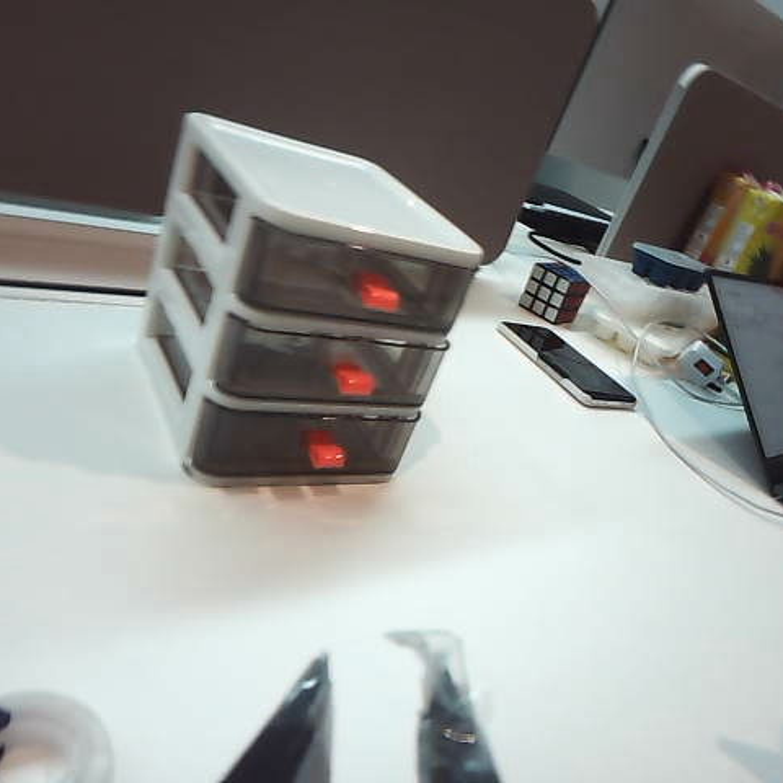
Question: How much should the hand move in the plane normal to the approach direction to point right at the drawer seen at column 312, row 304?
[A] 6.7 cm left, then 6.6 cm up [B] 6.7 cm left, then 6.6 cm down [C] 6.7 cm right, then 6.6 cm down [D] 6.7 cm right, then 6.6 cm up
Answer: B

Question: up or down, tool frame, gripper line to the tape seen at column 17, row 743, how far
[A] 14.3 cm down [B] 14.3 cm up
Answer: A

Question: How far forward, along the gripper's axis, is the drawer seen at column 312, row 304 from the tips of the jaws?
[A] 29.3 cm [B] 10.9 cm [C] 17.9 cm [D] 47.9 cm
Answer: A

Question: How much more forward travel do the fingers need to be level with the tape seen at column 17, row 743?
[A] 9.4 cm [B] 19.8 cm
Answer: A

